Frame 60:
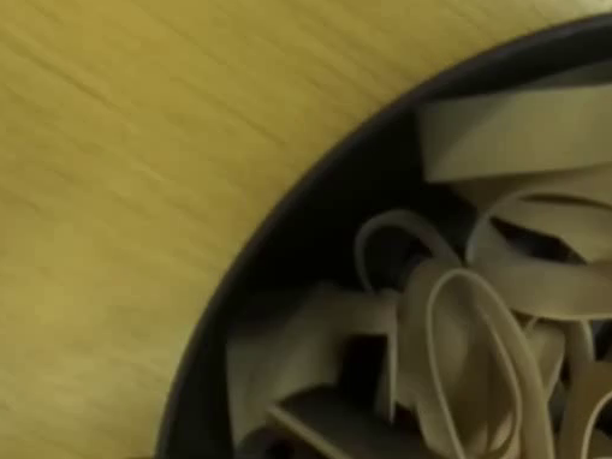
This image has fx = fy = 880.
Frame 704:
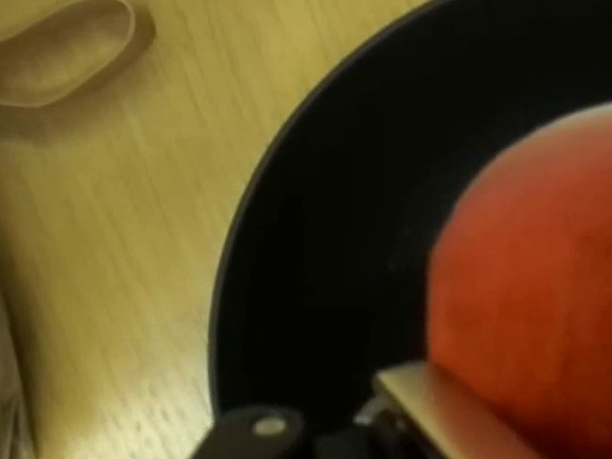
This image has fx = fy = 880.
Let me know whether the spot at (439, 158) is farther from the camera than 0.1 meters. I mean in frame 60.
Yes.
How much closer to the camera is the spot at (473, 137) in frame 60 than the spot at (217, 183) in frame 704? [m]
0.104 meters.
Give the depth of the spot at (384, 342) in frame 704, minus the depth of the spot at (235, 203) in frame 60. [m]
0.048 meters.
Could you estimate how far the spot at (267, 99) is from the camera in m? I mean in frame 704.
About 0.260 meters.
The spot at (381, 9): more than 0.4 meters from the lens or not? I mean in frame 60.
No.
